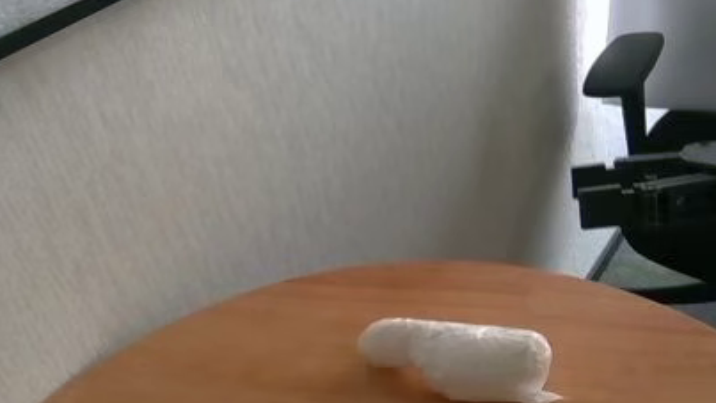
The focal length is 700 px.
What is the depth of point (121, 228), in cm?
56.1
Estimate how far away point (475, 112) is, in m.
0.994
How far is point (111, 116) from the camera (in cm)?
53.1
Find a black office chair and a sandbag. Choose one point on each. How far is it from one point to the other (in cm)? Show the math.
Black office chair: pixel (636, 71), depth ~ 110.2 cm
Sandbag: pixel (461, 359), depth ~ 41.8 cm
Difference across the image ~ 56.6 cm
Depth difference = 110.2 - 41.8 = 68.4 cm
Total distance = sqrt(difference across the image**2 + depth difference**2) = sqrt(56.6**2 + 68.4**2) = 88.8 cm
